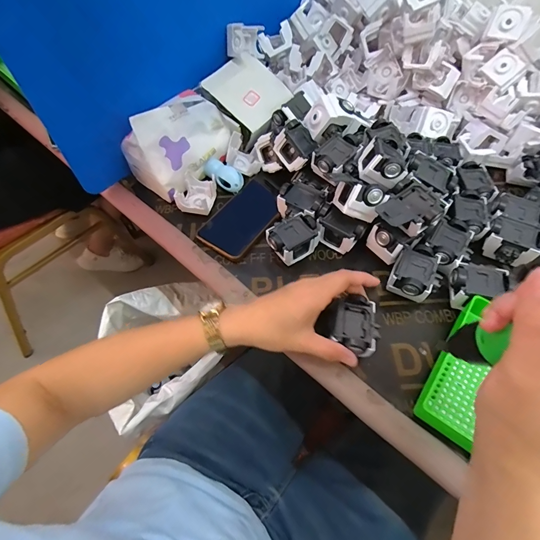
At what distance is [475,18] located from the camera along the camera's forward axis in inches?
20.82

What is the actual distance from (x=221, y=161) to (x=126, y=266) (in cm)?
89.8

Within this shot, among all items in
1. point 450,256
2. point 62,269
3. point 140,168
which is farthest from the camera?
point 62,269

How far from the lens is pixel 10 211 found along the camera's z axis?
1.062 m

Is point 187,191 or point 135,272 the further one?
point 135,272

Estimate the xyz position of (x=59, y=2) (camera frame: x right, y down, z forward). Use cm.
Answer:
(-21.8, -27.7, 33.3)

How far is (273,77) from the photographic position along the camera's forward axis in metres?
0.554

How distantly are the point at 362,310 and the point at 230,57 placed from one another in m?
0.466

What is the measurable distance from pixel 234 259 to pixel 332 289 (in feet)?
0.509

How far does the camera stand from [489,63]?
510 millimetres

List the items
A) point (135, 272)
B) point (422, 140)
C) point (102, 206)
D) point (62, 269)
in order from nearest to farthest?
point (422, 140) < point (102, 206) < point (62, 269) < point (135, 272)

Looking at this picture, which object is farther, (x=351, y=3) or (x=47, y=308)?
(x=47, y=308)

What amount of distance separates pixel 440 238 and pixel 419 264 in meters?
0.052

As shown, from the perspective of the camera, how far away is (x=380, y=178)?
0.391 meters

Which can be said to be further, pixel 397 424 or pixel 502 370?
pixel 397 424

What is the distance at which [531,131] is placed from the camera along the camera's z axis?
490mm

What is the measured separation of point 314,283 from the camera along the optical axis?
333mm

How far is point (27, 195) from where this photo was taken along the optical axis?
3.447 ft

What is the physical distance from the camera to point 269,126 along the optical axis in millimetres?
518

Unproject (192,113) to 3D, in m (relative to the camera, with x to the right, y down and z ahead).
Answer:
(-0.110, -0.223, 0.458)

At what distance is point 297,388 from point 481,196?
1.285 feet

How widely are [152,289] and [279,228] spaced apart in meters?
0.329

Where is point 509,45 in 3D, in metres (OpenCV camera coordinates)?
(0.365, -0.342, 0.491)
